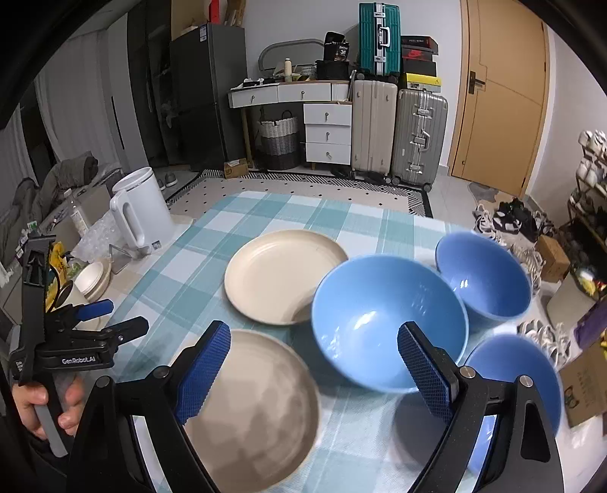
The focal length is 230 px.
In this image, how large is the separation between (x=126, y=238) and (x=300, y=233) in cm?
52.0

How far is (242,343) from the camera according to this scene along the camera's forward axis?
30.1 centimetres

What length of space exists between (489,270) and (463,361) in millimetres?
181

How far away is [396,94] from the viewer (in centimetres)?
132.1

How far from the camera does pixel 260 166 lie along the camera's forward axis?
7.094 feet

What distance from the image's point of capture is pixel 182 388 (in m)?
0.064

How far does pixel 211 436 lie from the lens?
0.215 m

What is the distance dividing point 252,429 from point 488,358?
0.313 m

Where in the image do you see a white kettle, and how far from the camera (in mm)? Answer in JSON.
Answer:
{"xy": [140, 212], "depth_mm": 541}

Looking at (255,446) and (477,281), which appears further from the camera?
(477,281)

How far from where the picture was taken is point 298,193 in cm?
175.0

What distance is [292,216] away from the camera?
1.888 ft

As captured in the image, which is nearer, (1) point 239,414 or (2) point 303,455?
(2) point 303,455

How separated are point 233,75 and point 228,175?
3.559ft

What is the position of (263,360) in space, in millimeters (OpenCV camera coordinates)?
(-72, 136, 296)

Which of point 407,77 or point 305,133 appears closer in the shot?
point 407,77

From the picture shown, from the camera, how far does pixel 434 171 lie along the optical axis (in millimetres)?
1634

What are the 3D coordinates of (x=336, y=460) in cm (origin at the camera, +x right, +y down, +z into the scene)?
(2.6, 24.3, 20.5)
